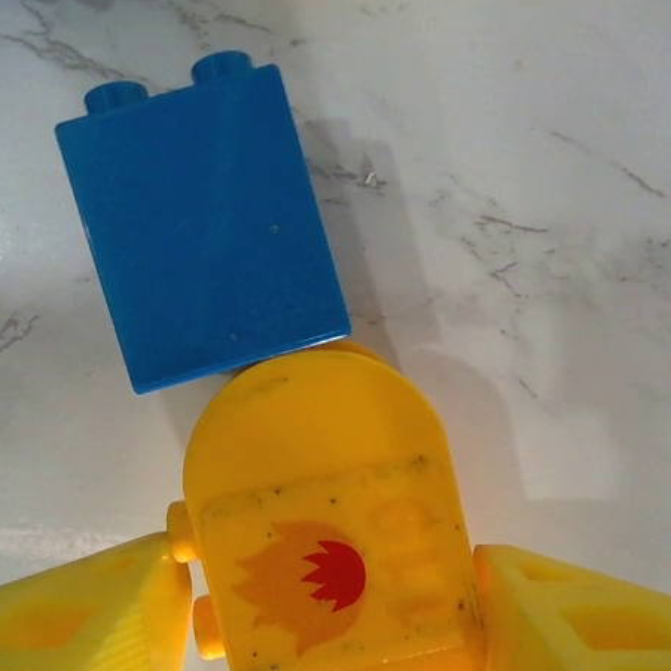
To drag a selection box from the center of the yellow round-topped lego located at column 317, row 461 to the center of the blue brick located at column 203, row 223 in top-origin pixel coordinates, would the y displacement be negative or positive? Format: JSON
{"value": "negative"}
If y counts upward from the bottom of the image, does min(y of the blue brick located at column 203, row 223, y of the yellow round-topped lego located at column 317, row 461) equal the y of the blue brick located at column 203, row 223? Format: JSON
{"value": "no"}
